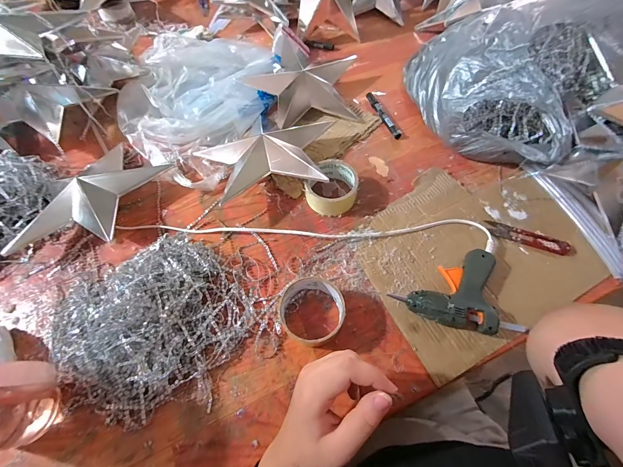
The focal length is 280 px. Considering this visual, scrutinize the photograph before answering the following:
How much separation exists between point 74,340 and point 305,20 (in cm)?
78.0

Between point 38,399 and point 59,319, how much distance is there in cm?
10.0

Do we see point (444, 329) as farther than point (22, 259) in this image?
No

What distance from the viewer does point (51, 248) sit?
0.471 metres

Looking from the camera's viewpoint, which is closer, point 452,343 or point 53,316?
point 452,343

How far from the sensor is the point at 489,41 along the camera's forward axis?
0.426 meters

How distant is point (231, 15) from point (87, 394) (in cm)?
90.2

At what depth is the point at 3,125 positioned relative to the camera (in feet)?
1.872

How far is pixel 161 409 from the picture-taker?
1.130 ft

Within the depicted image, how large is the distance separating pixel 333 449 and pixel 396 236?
0.973 ft

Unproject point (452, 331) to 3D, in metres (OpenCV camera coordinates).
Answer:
(0.188, 0.131, 0.376)

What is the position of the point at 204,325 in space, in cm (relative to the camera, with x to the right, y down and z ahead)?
(-14.1, 12.1, 37.2)

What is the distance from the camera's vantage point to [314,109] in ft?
1.906

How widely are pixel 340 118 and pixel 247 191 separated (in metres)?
0.241

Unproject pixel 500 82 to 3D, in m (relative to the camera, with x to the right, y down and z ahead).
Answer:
(0.278, -0.222, 0.416)

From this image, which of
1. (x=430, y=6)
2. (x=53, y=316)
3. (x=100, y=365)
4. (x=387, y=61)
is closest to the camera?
(x=100, y=365)

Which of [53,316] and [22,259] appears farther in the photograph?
[22,259]

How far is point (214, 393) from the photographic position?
1.154ft

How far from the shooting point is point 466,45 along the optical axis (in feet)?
1.486

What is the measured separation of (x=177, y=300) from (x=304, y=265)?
179 mm

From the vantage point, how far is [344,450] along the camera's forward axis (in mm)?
225

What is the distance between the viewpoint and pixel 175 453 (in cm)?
32.7

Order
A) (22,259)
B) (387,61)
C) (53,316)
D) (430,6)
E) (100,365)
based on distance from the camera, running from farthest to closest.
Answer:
(430,6) → (387,61) → (22,259) → (53,316) → (100,365)
